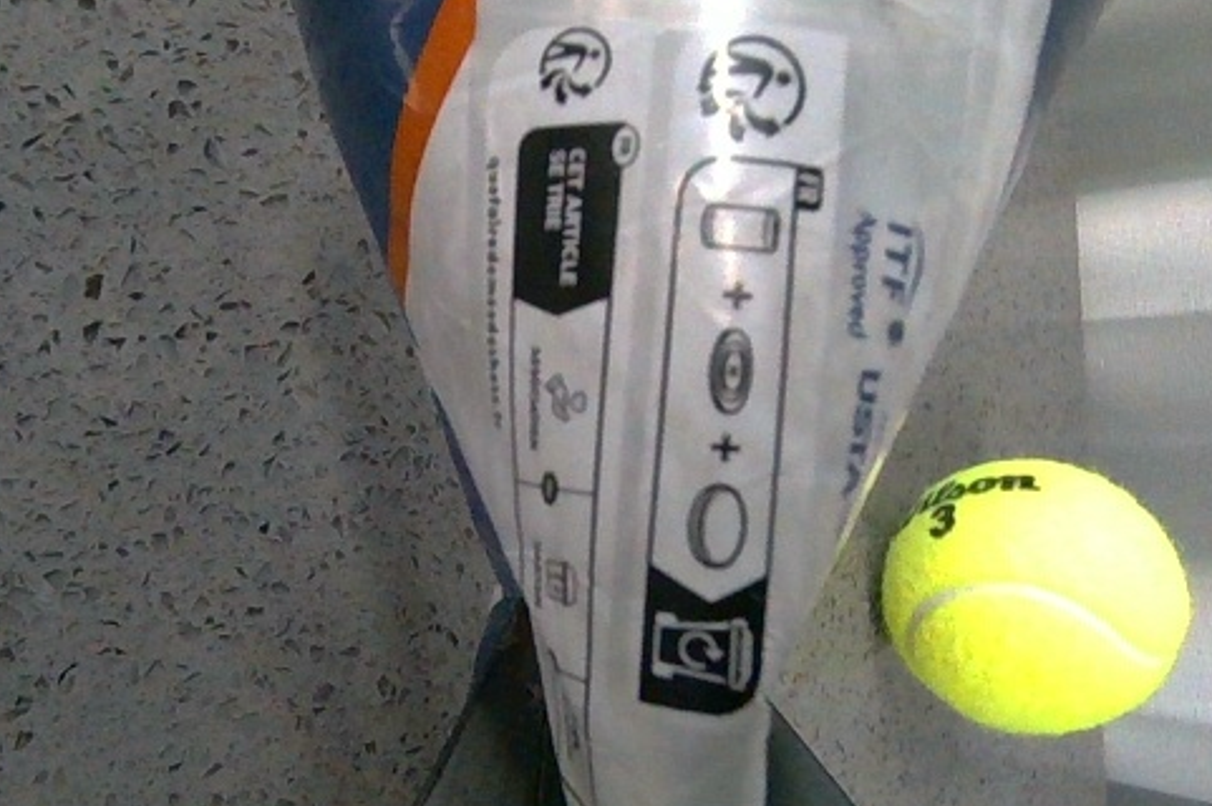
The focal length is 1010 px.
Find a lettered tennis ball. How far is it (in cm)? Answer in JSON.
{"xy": [1036, 603], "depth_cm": 22.1}
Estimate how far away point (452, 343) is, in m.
0.067
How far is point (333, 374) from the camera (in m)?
0.150
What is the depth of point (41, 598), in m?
0.121
